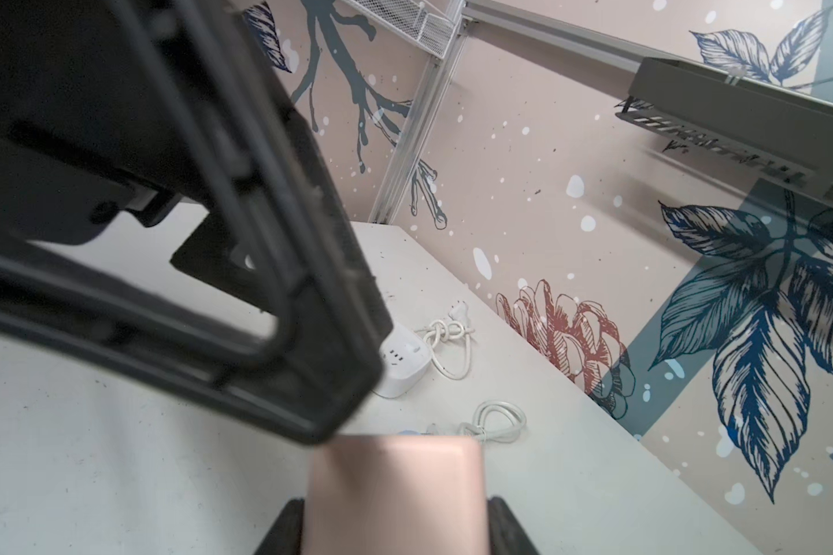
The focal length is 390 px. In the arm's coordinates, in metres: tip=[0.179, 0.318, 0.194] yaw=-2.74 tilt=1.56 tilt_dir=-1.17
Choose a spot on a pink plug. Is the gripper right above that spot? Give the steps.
Pink plug: at (395, 531)
Where the gripper would land: (391, 516)
Gap right in the picture ≈ -0.003 m
Gap up in the picture ≈ -0.011 m
Picture right, in the arm's axes = (cos(yaw), sin(yaw)) = (cos(-2.74), sin(-2.74)) = (-0.920, -0.391)
Picture up, in the arm's axes = (-sin(yaw), cos(yaw)) = (0.391, -0.920)
Move = gap right × picture right + gap up × picture up = -0.003 × (-0.920, -0.391) + (-0.011) × (0.391, -0.920) = (-0.002, 0.011) m
Target = tip + move = (0.179, 0.318) + (-0.002, 0.011) = (0.177, 0.329) m
Distance to move = √((-0.002)² + 0.011²) = 0.011 m
Lined up (within 0.02 m)? 0.011 < 0.02, so yes
